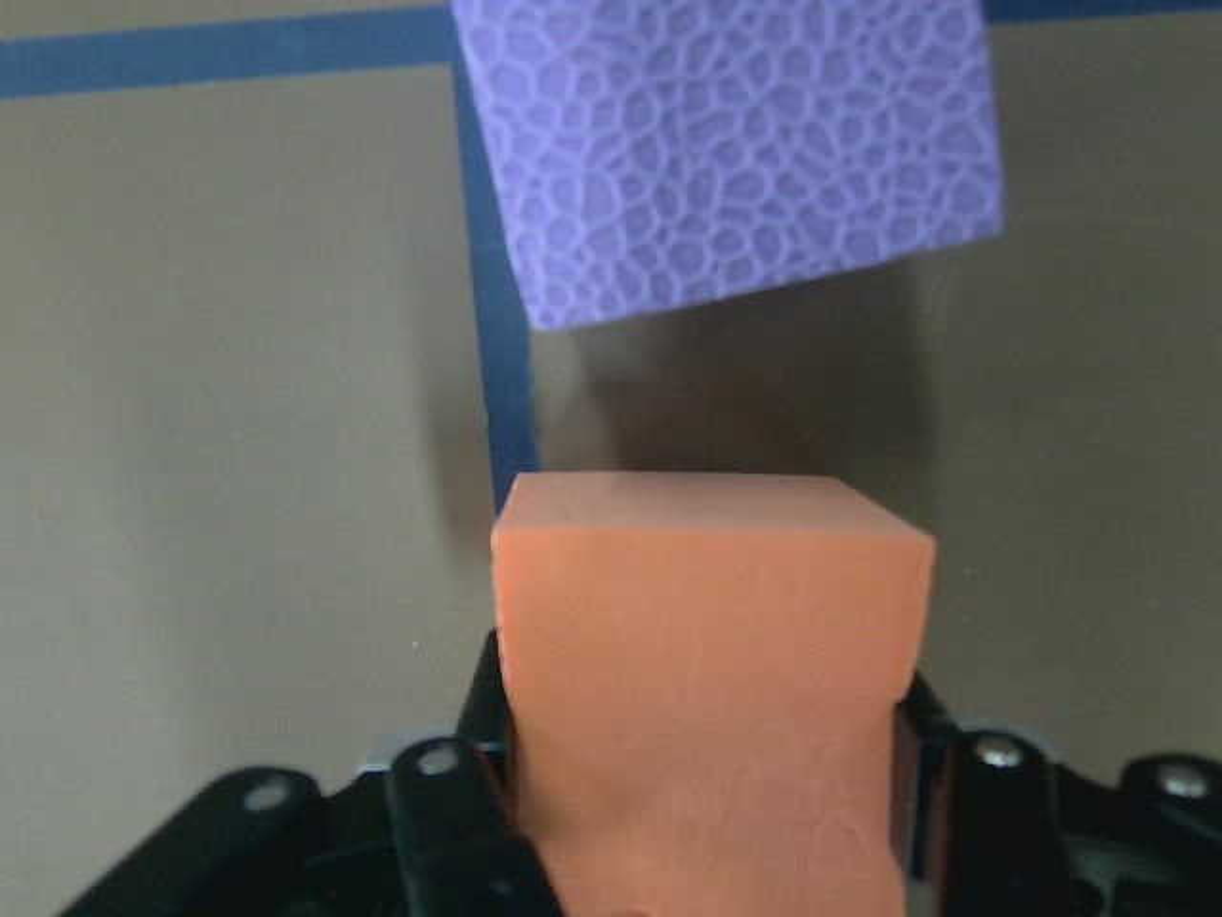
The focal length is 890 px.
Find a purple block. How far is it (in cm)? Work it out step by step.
Pixel: (726, 153)
Edge pixels: (491, 167), (993, 95)
Size in the image = sqrt((993 - 491)^2 + (167 - 95)^2) = 507 px
Actual size: about 5.8 cm
Depth = focal length * actual size / size in the image = 890 * 5.8 / 507 = 10.2 cm
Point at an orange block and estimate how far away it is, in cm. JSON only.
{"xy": [707, 593], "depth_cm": 12.5}
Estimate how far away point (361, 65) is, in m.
0.16
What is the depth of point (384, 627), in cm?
19.0
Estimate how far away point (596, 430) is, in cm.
17.9
